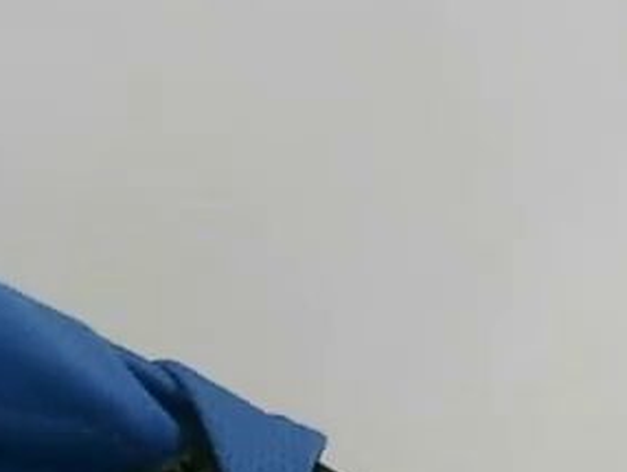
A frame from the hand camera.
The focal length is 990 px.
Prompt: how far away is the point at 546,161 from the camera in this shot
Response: About 0.510 metres from the camera.

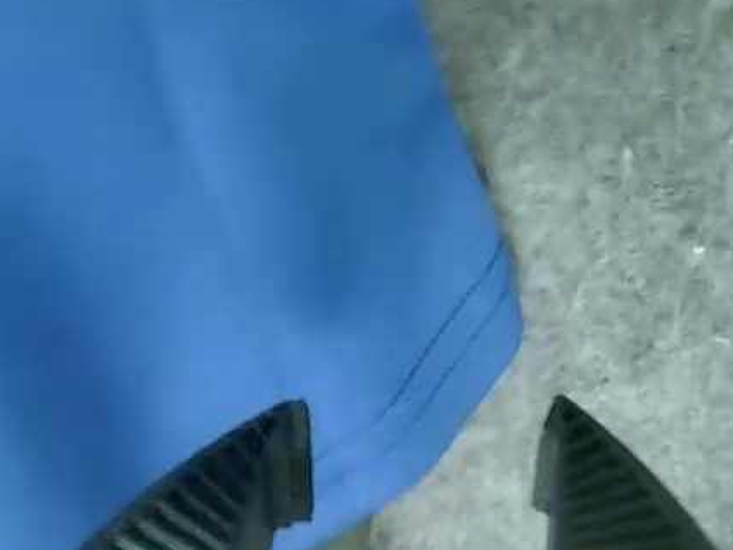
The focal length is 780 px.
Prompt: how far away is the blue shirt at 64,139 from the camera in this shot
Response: About 0.114 metres from the camera.

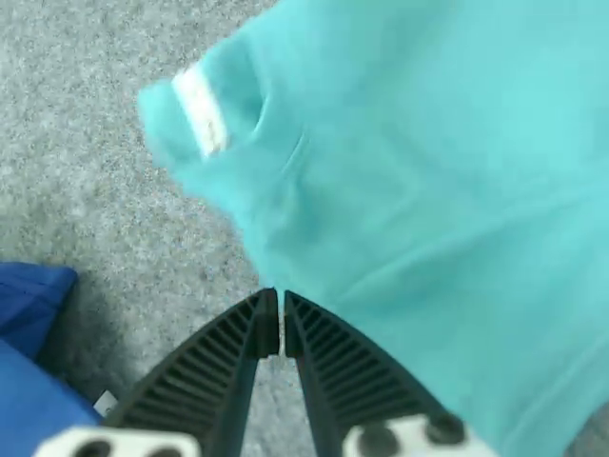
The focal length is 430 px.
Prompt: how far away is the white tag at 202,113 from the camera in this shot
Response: About 0.182 metres from the camera.

